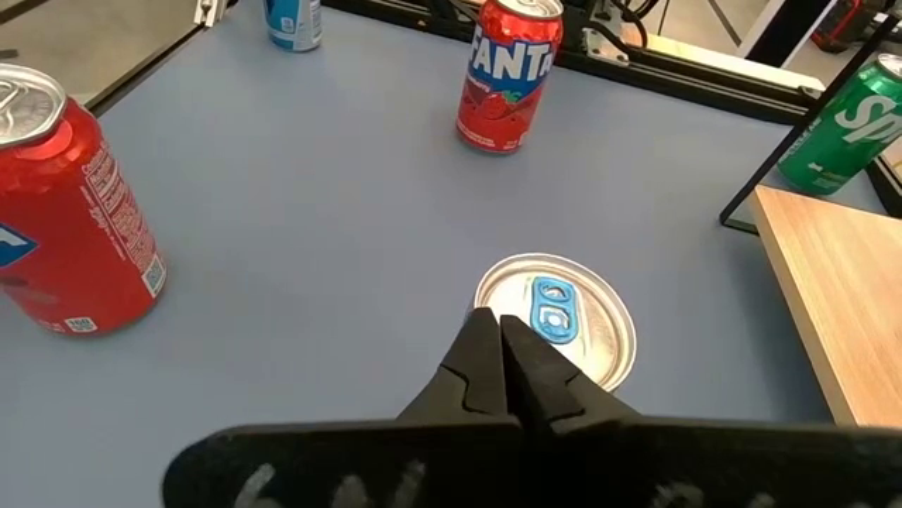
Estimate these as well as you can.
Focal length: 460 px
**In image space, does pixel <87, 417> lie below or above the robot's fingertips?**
Below.

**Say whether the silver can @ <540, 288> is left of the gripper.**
No.

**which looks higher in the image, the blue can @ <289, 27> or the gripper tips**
The blue can @ <289, 27>.

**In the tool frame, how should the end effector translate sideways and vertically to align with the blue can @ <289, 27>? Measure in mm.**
175 millimetres to the left, then 108 millimetres up.

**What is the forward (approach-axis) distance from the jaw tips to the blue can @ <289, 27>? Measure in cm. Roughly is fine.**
About 40 centimetres.

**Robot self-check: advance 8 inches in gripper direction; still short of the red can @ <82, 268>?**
No.

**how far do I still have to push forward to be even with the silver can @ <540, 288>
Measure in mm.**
About 39 millimetres.

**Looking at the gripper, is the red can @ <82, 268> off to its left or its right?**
Left.

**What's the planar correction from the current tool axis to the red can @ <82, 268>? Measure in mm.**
181 millimetres to the left, then 22 millimetres down.

